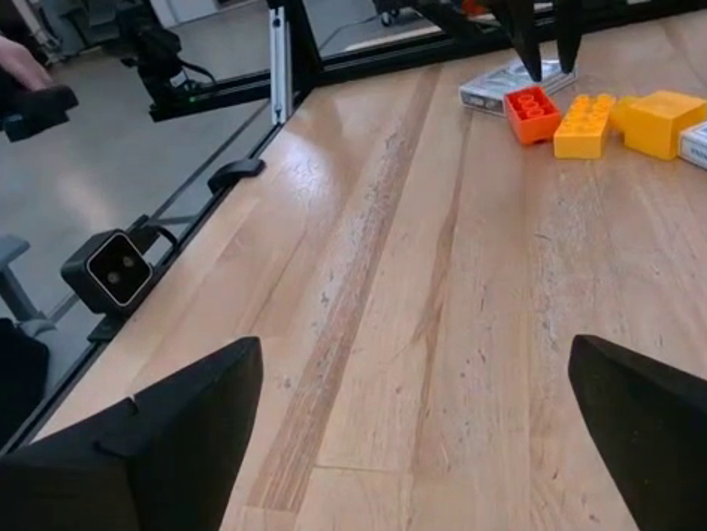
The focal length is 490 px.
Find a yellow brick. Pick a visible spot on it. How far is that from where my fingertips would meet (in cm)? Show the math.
Where the fingertips would meet: at (415, 356), depth: about 10.9 cm
Yellow brick: at (662, 112), depth: about 31.8 cm
Ahead = object depth - fingertip depth = 31.8 - 10.9 = 20.9 cm
Right of the fingertips: about 18.3 cm
Down from the fingertips: about -12.4 cm
Straight-line distance = sqrt(ahead^2 + right^2 + down^2) = sqrt(20.9^2 + 18.3^2 + (-12.4)^2) = 30.4 cm
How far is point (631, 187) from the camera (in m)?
0.314
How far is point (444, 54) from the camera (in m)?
0.605
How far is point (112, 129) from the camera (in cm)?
379.2
